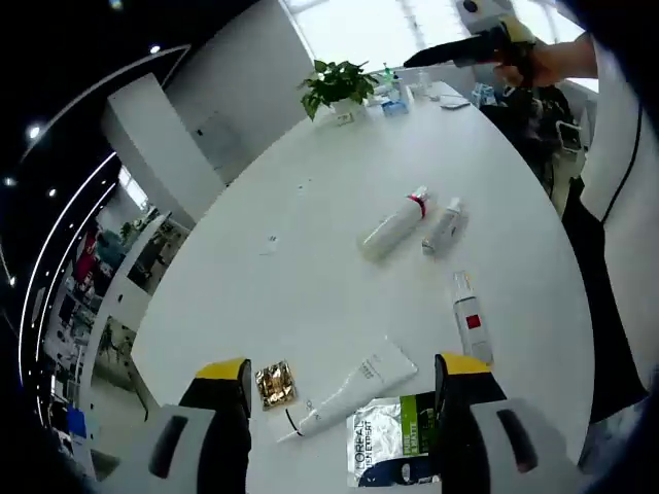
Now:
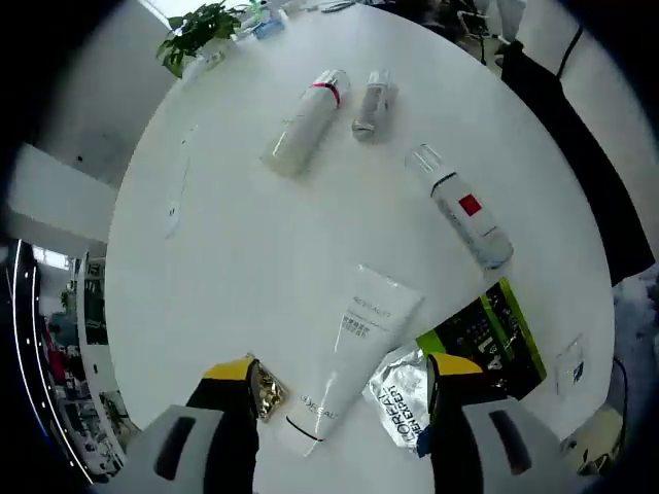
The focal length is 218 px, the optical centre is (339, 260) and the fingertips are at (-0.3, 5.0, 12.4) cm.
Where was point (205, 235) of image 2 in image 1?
[293, 270]
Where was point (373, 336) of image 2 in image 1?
[374, 381]
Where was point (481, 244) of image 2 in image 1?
[470, 349]
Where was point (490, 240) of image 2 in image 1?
[478, 348]
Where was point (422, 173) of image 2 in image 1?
[455, 290]
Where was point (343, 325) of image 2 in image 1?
[359, 368]
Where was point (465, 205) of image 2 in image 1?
[469, 321]
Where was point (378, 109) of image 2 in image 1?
[445, 233]
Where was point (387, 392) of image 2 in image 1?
[363, 425]
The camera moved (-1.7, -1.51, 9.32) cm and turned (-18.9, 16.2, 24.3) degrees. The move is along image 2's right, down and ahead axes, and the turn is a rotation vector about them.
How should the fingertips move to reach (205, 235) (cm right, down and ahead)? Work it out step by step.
Same point in image 1: (293, 270)
Lens distortion: too large to triangulate
Estimated depth ≈ 25.7 cm
Right of the camera ≈ -18.4 cm
Down from the camera ≈ -3.5 cm
Offset = (right, down, depth) - fingertips = (-18.4, -3.5, 25.7) - (-0.3, 5.0, 12.4) = (-18.1, -8.5, 13.3) cm
Between the fingers? no
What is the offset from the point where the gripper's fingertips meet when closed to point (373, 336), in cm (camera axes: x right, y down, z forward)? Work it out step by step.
Same point in image 1: (374, 381)
Lens distortion: too large to triangulate
Estimated depth ≈ 17.7 cm
Right of the camera ≈ 2.9 cm
Down from the camera ≈ 6.4 cm
Offset = (right, down, depth) - fingertips = (2.9, 6.4, 17.7) - (-0.3, 5.0, 12.4) = (3.2, 1.4, 5.3) cm
Between the fingers? no
